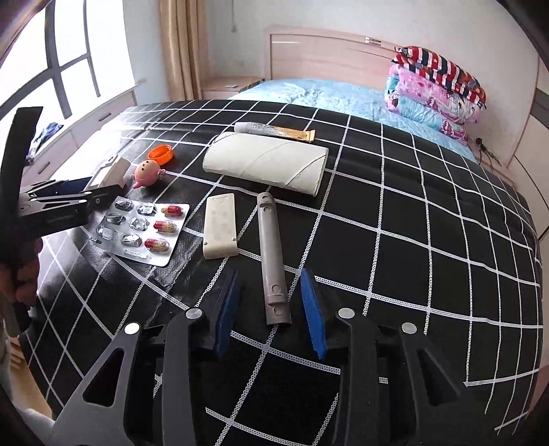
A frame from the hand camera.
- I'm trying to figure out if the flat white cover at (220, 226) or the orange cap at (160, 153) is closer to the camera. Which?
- the flat white cover
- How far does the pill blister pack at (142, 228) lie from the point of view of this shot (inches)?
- 6.0 in
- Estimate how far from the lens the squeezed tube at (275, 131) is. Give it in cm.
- 22.0 cm
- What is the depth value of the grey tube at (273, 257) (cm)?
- 12.5 cm
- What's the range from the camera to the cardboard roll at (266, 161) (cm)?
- 15.7 cm
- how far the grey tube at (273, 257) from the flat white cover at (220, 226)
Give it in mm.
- 46 mm
